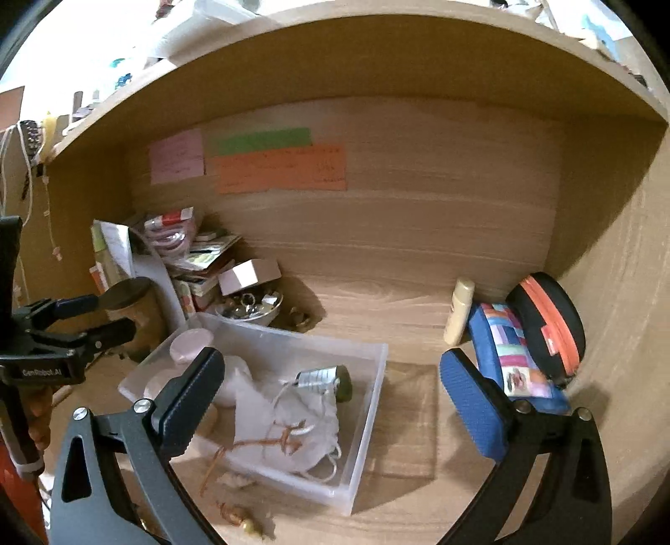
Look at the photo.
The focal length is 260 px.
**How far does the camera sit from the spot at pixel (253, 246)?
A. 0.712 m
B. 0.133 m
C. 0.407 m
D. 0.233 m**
C. 0.407 m

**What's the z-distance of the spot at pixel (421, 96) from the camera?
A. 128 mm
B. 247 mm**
B. 247 mm

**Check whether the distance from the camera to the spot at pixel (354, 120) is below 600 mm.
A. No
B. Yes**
B. Yes

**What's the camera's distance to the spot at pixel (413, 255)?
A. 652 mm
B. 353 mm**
B. 353 mm

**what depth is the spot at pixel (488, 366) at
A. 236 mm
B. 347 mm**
A. 236 mm

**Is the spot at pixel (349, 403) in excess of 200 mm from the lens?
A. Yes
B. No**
A. Yes

